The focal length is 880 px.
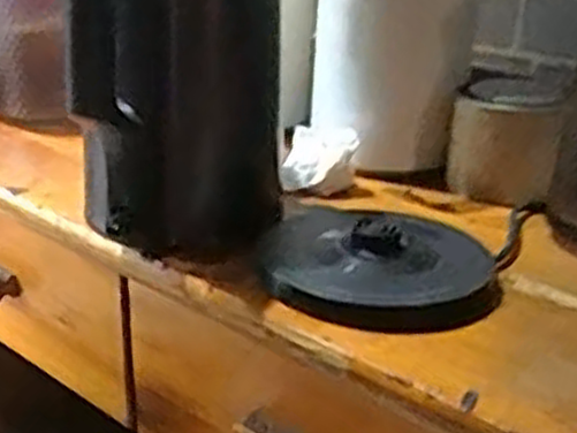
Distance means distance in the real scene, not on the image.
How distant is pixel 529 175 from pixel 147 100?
0.315 m

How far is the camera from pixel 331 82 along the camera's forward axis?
804mm

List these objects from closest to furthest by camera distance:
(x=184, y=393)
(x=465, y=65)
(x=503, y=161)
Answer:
1. (x=184, y=393)
2. (x=503, y=161)
3. (x=465, y=65)

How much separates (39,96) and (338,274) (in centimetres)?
52.6

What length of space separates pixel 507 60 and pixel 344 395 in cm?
40.5

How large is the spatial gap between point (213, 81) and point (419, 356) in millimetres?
230

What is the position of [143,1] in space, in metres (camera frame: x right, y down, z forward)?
(-0.088, -0.127, 0.539)

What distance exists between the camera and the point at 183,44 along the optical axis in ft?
1.864

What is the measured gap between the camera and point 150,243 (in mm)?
576

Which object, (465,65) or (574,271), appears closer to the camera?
(574,271)

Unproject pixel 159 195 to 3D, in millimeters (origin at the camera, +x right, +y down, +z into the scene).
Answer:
(-85, -13, 574)

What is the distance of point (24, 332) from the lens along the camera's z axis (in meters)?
0.778

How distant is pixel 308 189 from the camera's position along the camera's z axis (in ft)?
2.309

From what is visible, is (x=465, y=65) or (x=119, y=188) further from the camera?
(x=465, y=65)

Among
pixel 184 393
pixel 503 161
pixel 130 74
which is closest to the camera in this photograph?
pixel 130 74

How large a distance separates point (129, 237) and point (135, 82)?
10.2 cm

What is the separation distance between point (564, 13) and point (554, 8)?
0.42 inches

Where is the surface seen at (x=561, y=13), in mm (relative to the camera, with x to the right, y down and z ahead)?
(227, -168, 777)

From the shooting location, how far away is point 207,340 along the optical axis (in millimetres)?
595

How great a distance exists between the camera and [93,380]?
2.331 ft

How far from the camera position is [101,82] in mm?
544

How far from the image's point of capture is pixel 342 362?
484 millimetres

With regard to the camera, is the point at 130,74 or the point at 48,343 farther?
the point at 48,343
